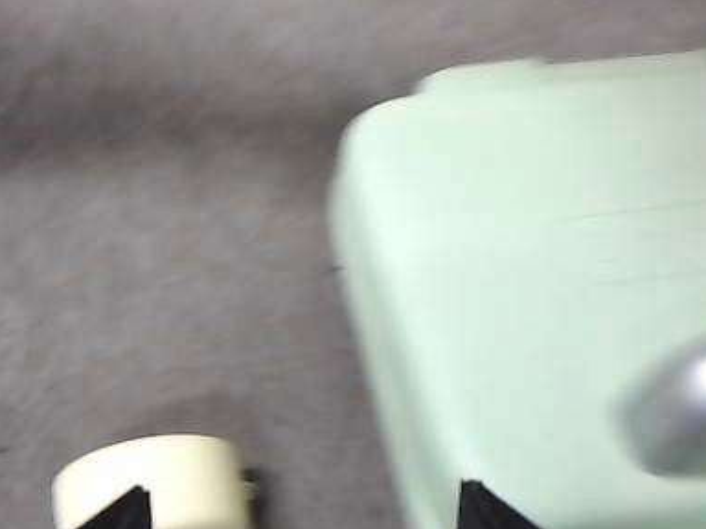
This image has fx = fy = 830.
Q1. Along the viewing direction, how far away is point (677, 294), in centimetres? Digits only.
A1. 25.8

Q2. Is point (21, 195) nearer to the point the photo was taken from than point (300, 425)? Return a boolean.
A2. false

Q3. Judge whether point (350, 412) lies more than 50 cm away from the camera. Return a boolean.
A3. false

